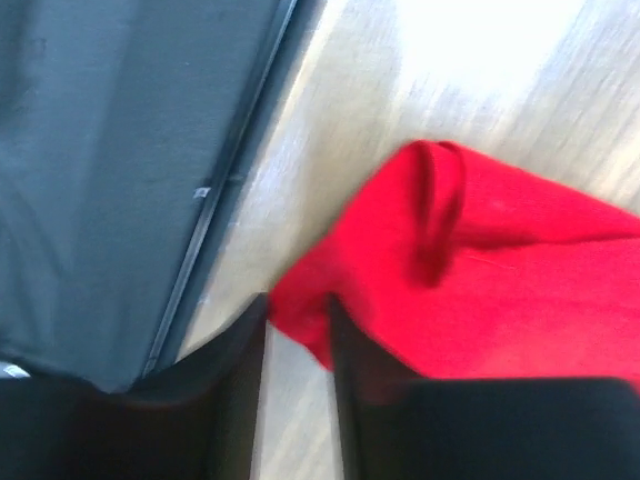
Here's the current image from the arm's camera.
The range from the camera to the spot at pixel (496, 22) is 11.9 centimeters.
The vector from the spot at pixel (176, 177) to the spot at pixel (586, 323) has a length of 14.1 centimeters.
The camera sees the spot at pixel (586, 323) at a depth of 14.1 centimeters.
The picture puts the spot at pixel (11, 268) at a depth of 15.4 centimeters.
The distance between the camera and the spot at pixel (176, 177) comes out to 14.0 centimeters.
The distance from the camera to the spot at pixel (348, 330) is 10.8 centimeters.
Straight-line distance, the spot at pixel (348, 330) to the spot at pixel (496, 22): 9.2 centimeters.
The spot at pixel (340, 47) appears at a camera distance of 12.4 centimeters.
